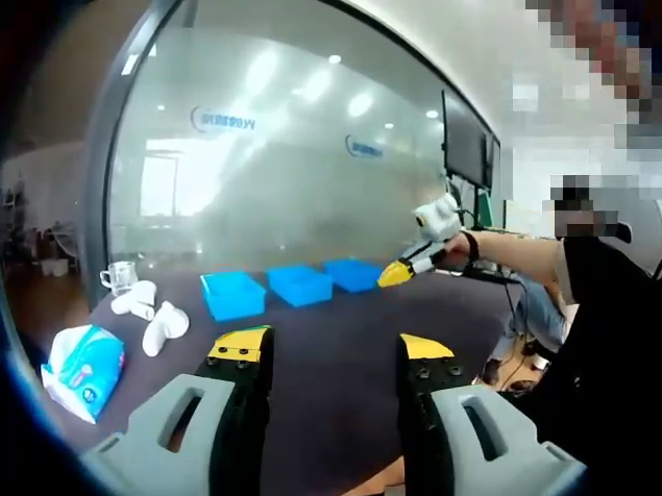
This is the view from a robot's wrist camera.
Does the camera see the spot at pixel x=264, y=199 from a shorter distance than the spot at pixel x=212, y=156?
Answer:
No.
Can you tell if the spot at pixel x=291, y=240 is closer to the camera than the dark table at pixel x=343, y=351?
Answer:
No.
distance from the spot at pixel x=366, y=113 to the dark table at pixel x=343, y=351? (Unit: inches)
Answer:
40
